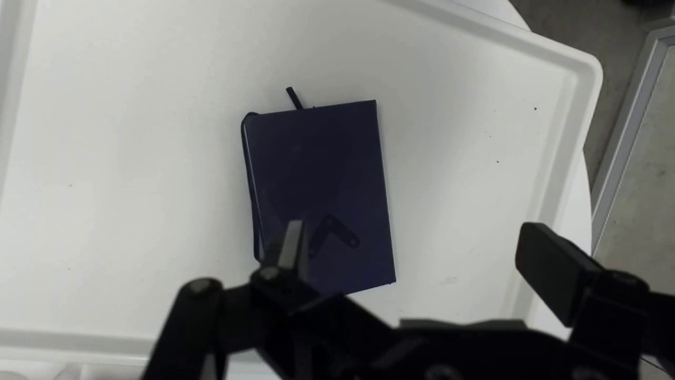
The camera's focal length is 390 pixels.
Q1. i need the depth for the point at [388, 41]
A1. ~435mm

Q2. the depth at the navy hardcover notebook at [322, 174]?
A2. ~412mm

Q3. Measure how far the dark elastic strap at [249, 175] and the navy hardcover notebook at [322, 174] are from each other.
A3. ~75mm

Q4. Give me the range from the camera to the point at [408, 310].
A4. ~492mm

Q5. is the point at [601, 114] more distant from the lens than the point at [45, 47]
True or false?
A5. true

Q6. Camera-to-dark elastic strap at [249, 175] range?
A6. ~393mm

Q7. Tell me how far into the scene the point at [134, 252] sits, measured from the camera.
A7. ~394mm

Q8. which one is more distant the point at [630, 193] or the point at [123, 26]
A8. the point at [630, 193]

